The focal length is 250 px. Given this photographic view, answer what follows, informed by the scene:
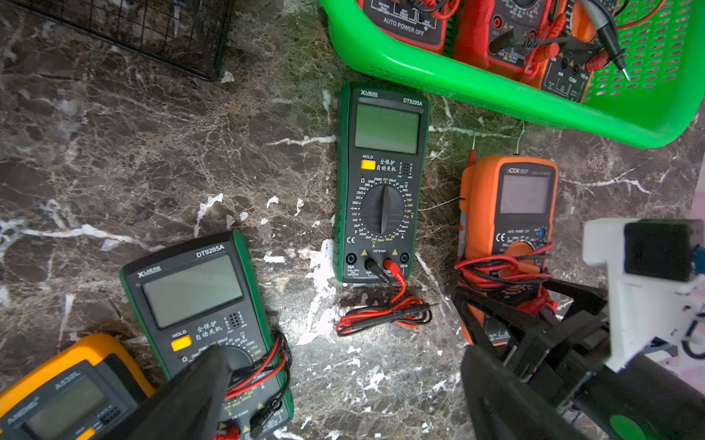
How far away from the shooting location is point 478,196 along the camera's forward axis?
23.0 centimetres

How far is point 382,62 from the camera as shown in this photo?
145 mm

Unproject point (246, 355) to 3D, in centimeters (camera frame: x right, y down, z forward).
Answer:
(-8.0, 10.5, 20.3)

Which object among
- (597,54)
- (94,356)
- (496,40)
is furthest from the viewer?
(597,54)

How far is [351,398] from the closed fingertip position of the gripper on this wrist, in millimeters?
223

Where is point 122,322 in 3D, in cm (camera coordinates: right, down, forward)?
(-18.3, 8.0, 20.4)

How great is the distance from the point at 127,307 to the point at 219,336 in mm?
81

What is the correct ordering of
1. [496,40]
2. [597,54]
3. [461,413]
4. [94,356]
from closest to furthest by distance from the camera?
[94,356] < [496,40] < [597,54] < [461,413]

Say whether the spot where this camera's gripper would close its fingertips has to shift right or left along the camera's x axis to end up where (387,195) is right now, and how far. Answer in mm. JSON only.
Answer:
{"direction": "right", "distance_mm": 39}

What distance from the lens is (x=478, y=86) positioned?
0.531ft

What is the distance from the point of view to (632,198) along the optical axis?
37.3cm

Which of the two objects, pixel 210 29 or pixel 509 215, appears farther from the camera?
pixel 509 215

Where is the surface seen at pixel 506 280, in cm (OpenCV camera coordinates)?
(14.4, 5.1, 21.9)

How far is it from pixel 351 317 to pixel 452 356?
16.5 cm

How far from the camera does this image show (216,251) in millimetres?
192

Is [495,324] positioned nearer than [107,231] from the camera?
No

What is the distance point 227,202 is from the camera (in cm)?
21.5

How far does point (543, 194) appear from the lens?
234mm

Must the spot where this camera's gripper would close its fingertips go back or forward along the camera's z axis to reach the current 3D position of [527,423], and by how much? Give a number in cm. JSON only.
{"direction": "back", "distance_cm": 3.0}

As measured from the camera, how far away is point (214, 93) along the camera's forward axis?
0.203 meters

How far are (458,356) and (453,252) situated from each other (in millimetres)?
128

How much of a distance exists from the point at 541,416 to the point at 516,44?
0.244m

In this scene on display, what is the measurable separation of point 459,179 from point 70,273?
36.3 cm

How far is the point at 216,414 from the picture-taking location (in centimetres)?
8.4

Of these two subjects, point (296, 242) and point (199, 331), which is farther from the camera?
point (296, 242)

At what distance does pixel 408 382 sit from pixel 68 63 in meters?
0.413

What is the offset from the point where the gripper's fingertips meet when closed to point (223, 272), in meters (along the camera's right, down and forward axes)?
(-0.096, -0.011, 0.100)
